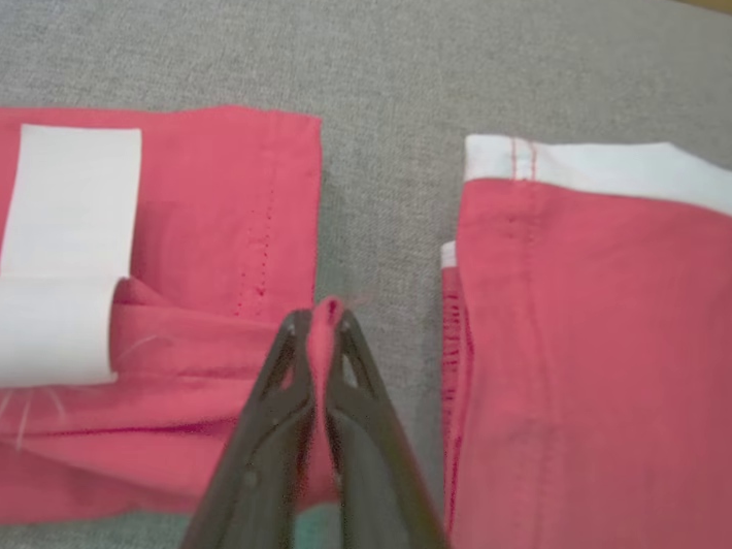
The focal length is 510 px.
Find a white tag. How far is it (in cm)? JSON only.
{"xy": [34, 331], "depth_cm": 9.7}
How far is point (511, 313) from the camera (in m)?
0.109
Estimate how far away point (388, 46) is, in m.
0.190
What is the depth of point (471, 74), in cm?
18.9
